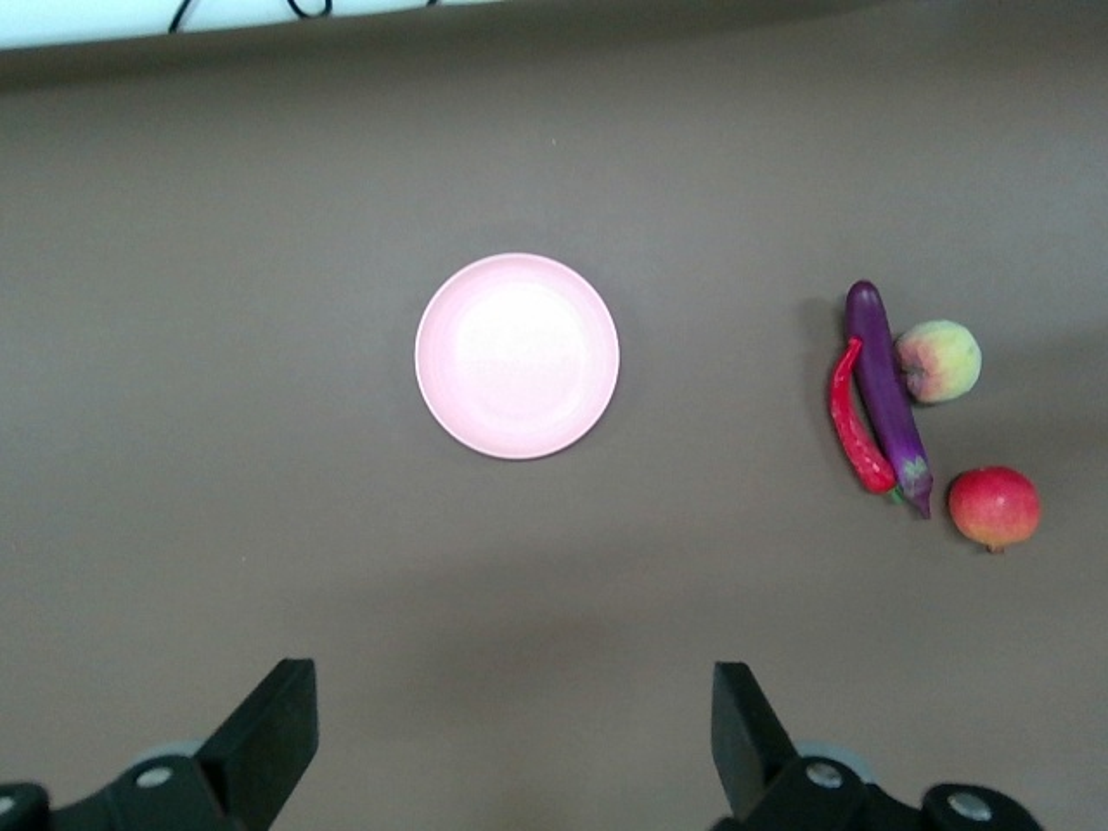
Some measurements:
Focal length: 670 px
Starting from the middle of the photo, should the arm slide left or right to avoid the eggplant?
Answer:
left
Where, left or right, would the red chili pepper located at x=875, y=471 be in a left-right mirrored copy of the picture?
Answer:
left
